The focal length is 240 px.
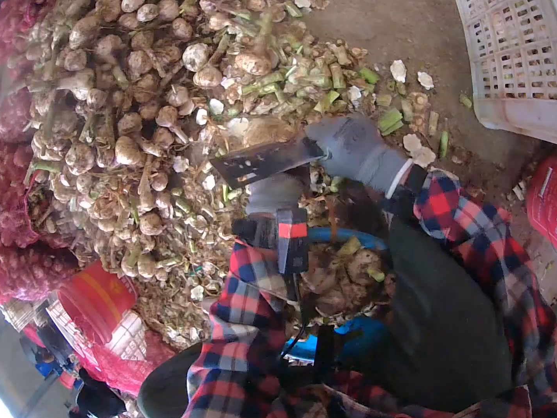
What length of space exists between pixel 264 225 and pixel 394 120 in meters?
0.309

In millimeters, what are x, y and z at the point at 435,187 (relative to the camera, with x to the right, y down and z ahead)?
(176, -24, 227)

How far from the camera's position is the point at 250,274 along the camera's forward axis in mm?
256

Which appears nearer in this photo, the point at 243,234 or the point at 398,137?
the point at 243,234

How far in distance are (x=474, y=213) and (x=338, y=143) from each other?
0.582 feet

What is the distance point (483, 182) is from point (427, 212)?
1.054 ft

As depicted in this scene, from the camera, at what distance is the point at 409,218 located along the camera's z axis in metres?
0.276

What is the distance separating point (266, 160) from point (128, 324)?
0.973m

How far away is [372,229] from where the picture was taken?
465mm

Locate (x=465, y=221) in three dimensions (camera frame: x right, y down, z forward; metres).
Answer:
(0.207, 0.013, 0.205)

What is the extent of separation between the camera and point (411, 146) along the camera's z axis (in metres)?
0.386

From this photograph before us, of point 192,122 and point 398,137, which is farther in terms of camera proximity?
point 192,122

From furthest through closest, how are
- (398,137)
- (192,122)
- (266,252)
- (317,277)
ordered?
(192,122)
(398,137)
(317,277)
(266,252)

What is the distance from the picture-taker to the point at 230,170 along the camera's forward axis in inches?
9.61

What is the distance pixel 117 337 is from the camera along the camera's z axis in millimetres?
687

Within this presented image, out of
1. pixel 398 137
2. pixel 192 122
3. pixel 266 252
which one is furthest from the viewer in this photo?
pixel 192 122

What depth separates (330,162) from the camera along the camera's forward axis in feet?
0.924

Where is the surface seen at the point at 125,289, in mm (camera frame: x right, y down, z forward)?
(-542, 279, 684)

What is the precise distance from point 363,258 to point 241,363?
245mm

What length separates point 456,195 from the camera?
215 mm

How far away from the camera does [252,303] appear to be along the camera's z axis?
0.836ft

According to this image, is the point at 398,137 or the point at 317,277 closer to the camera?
the point at 317,277

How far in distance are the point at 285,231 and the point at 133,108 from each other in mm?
413
